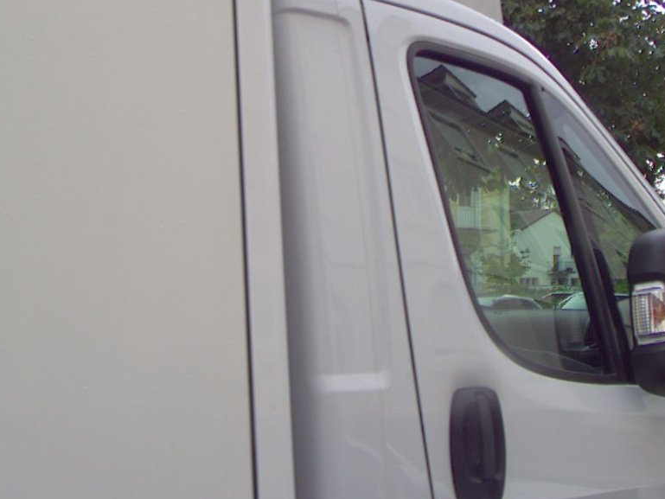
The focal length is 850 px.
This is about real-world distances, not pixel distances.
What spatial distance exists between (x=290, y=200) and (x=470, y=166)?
15.4 inches

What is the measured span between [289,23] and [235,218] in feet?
1.27

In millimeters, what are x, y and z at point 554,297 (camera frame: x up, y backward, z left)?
(-104, -1961, -493)

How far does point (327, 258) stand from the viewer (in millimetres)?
1369

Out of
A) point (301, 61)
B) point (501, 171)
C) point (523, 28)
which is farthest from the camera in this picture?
point (523, 28)

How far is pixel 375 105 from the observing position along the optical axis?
5.59ft

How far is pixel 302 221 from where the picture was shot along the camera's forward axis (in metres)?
1.41

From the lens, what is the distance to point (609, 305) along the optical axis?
1859mm

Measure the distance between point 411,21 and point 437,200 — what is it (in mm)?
366

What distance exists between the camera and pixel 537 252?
6.11 ft

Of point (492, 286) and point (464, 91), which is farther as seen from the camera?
point (464, 91)

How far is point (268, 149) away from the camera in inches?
58.1

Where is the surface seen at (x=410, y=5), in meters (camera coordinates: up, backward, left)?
(0.49, -1.81, -0.16)

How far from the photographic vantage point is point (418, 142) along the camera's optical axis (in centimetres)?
170

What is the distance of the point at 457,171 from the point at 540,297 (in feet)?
1.96

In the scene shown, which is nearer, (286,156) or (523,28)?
(286,156)

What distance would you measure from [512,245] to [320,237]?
390 mm

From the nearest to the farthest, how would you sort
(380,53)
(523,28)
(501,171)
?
1. (380,53)
2. (501,171)
3. (523,28)

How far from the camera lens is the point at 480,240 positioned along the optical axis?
65.9 inches

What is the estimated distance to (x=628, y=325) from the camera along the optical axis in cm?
194

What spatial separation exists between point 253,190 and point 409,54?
0.47m

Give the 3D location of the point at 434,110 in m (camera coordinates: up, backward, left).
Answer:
(0.28, -1.78, -0.21)
